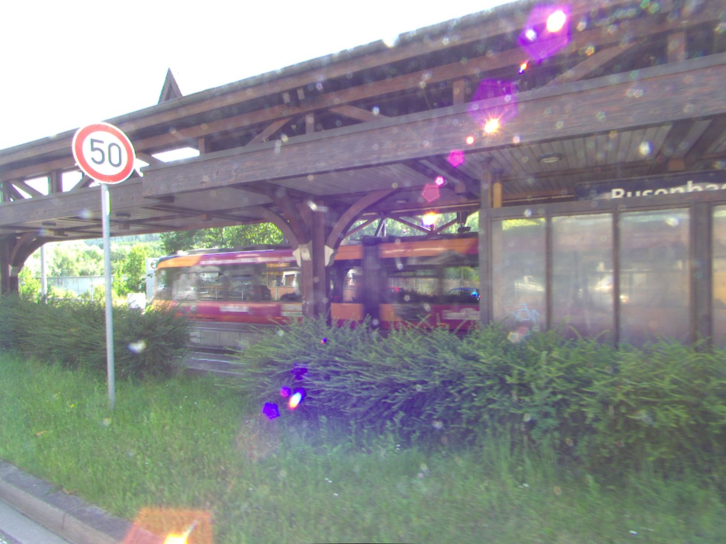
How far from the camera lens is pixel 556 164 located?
5.12 metres

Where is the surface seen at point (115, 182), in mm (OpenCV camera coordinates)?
(-2578, -899, 4640)

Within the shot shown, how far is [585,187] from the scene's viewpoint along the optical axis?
665cm

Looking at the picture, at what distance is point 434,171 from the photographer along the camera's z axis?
5.44 m

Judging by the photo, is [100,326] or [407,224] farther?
[407,224]

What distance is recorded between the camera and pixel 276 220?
25.4ft

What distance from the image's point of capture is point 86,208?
7.61 metres

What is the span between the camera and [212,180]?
5.78 meters

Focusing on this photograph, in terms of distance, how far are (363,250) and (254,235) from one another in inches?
810

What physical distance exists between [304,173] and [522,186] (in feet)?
10.7

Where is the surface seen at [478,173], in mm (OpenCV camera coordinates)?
(1457, -1186, 5630)

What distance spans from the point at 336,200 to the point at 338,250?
86cm

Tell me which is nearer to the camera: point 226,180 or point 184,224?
point 226,180

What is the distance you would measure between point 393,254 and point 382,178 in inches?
380

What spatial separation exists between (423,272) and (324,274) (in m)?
8.02

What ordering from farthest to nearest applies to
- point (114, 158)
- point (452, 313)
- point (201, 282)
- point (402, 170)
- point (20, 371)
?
point (201, 282), point (452, 313), point (20, 371), point (402, 170), point (114, 158)

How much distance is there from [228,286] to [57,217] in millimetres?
11233

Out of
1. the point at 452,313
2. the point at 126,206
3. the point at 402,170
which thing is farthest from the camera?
the point at 452,313

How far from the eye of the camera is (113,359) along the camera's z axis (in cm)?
615

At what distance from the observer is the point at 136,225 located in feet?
33.1

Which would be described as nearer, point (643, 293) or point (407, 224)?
point (643, 293)

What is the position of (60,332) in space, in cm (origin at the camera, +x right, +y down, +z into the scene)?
(-445, 86, 652)

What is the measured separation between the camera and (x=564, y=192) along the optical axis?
6901 millimetres
